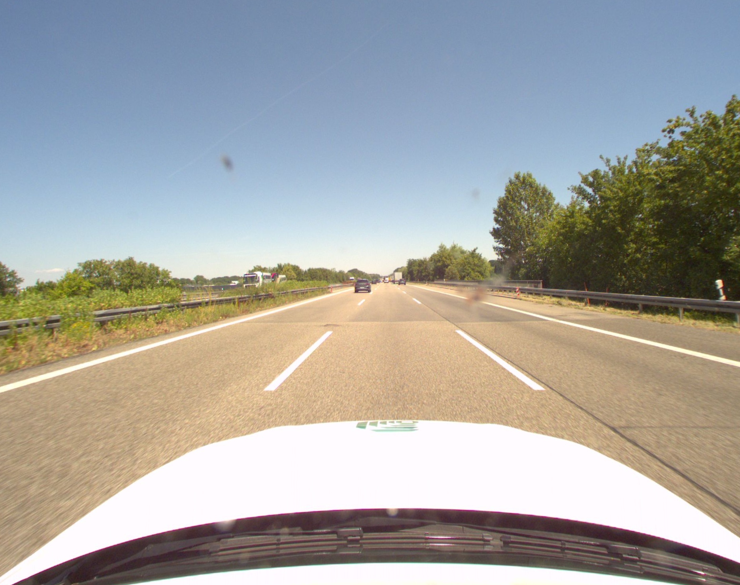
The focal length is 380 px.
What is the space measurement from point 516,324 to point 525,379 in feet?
22.9

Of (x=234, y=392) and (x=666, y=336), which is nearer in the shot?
(x=234, y=392)

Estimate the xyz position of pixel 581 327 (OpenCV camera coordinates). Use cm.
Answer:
(632, 102, 1124)

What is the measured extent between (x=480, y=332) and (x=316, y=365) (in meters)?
5.47

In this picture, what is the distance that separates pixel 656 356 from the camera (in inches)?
278

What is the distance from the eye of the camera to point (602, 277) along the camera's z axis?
21.4 m

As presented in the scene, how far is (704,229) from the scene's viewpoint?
48.7ft

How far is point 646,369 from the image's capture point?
610 cm

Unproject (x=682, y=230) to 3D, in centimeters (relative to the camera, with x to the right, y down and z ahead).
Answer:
(1308, -254, 1545)

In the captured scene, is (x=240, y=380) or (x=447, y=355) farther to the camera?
(x=447, y=355)

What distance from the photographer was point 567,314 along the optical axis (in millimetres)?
14905

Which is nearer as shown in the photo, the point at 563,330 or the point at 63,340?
the point at 63,340

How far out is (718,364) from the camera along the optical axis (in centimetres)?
635

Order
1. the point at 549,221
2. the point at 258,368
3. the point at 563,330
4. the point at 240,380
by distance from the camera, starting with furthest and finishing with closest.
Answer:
the point at 549,221
the point at 563,330
the point at 258,368
the point at 240,380

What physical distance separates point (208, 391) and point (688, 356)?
8.33 meters

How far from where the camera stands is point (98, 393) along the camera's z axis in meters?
5.58

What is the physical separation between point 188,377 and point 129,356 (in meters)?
2.89

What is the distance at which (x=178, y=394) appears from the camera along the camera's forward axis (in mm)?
5399

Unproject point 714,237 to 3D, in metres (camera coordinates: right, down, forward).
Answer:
(13.38, -2.13, 14.33)

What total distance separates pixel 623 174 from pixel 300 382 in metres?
22.4

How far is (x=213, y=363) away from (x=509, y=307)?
15464mm

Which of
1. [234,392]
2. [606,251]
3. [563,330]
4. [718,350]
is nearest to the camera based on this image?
[234,392]

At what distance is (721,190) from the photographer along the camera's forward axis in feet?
43.6
